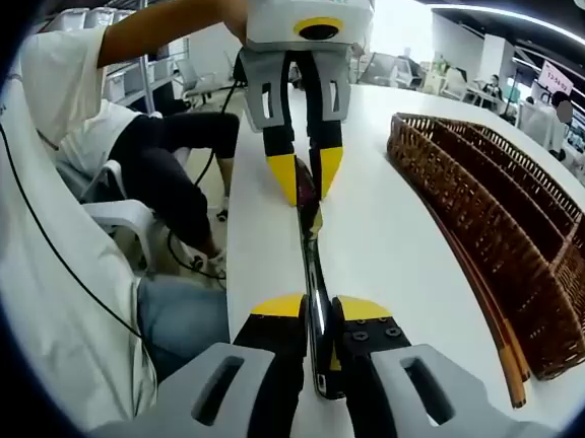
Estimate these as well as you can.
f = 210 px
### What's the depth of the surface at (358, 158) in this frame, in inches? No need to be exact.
10 in

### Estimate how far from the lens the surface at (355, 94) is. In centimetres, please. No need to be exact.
50 cm

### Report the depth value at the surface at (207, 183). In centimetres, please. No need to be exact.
147 cm

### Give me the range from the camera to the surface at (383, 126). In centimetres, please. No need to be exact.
33 cm

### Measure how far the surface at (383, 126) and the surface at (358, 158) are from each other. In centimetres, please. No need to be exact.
14 cm

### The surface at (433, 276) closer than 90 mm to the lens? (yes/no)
no

